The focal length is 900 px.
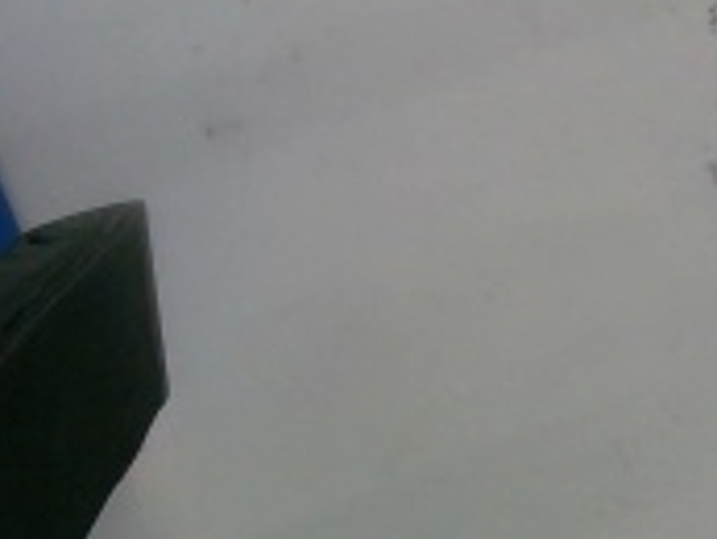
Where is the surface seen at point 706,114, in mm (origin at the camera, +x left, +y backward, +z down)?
(-101, -247, -45)

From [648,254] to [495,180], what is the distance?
0.165 ft

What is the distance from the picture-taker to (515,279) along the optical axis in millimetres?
258

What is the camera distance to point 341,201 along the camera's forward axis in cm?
25.6

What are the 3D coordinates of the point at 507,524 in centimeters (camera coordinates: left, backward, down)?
(-4.5, -27.1, 7.5)

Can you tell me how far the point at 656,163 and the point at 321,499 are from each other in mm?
138

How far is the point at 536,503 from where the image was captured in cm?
27.0

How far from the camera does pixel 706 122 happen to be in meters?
0.248

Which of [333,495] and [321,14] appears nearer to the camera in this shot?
[321,14]

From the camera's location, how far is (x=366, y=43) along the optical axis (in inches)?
9.75

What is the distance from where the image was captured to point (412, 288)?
0.851 ft

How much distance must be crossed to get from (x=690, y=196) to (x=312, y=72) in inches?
4.48

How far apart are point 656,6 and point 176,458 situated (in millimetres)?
188

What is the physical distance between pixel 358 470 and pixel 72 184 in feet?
0.375

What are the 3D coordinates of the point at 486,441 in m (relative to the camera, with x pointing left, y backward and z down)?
(-0.038, -0.267, 0.050)

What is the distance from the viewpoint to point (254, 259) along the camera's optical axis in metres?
0.259

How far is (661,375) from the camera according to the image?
0.262 meters

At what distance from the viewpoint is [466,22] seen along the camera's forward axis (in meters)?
0.245

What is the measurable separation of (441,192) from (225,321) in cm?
7.1
